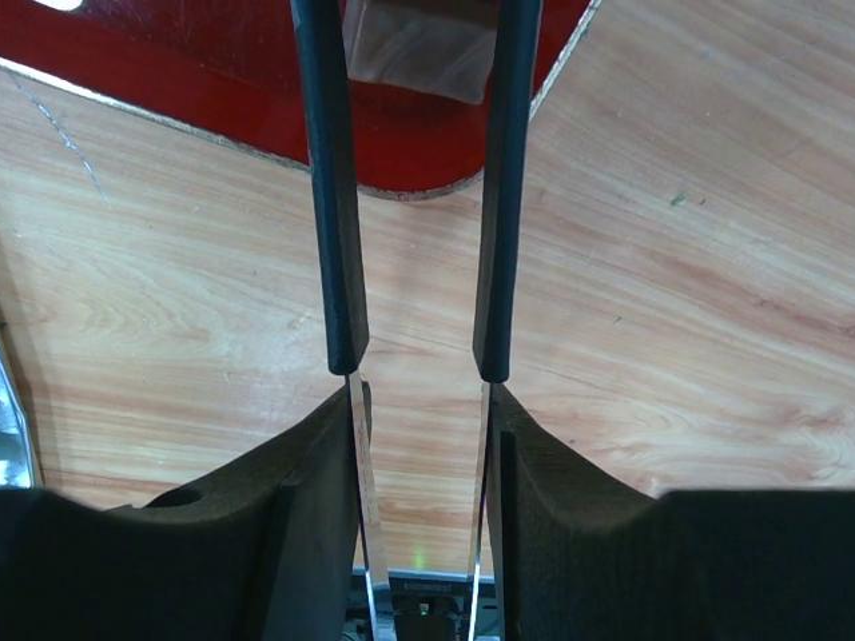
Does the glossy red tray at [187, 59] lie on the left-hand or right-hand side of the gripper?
left
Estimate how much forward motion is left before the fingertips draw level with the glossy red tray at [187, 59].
roughly 2.2 inches
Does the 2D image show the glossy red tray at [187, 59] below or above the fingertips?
above
